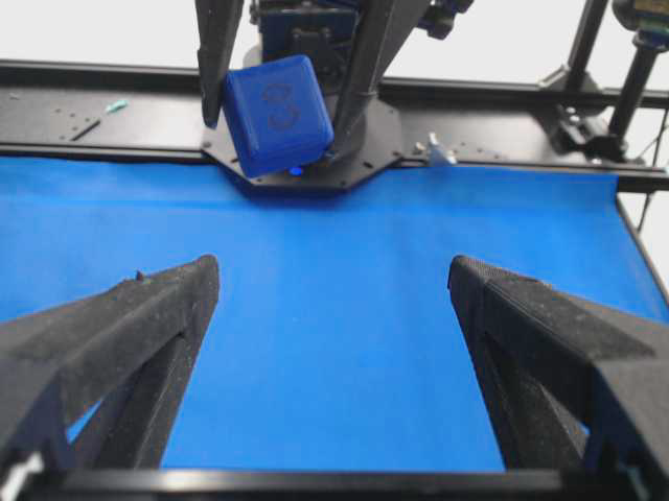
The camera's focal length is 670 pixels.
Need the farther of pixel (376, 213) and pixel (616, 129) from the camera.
pixel (616, 129)
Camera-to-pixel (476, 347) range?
15 cm
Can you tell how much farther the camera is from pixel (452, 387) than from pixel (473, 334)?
33 cm
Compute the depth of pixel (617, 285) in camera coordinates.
57 cm
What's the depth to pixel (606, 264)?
59 cm
